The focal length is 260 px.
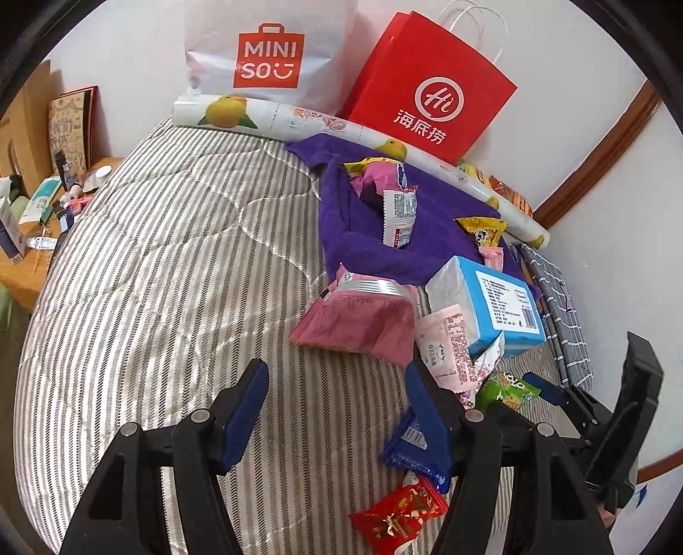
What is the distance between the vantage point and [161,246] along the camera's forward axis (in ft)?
0.60

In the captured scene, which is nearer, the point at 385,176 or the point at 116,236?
the point at 116,236

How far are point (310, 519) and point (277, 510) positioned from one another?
24 mm

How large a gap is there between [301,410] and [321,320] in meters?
0.07

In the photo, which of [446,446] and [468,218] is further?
[468,218]

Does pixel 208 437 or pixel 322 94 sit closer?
pixel 208 437

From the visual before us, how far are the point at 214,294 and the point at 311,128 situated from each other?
262mm

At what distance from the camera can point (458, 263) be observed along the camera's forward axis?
231mm

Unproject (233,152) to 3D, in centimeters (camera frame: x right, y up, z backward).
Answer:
(-13.0, 18.1, -27.9)

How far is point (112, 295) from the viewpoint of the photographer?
145 mm

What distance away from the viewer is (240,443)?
74 millimetres

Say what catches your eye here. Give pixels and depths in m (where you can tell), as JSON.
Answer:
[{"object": "fruit-printed roll", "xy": [298, 117], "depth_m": 0.290}, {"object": "pink pouch", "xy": [363, 315], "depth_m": 0.180}, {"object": "tissue pack", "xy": [500, 299], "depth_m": 0.229}, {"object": "white shopping bag", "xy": [264, 56]}, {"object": "dark blue packet", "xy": [413, 448], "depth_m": 0.164}, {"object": "red paper bag", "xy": [431, 98], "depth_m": 0.308}]

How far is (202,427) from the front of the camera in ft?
0.22

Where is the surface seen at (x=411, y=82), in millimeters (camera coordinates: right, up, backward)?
(114, 323, -287)

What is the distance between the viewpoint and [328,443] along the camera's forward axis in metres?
0.16

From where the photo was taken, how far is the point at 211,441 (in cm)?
6.5

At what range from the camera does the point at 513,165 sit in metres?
0.52

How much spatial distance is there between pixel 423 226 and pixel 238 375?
11.77 inches
